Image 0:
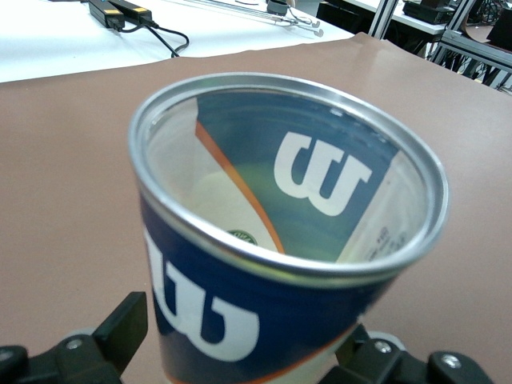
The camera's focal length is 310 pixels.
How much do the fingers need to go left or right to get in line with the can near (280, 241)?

0.02 m right

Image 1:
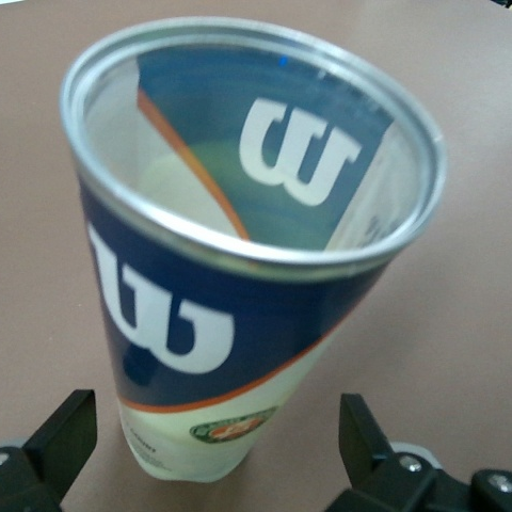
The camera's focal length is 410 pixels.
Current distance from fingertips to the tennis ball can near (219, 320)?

Around 0.10 m

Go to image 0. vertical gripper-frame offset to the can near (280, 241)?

0.04 m up

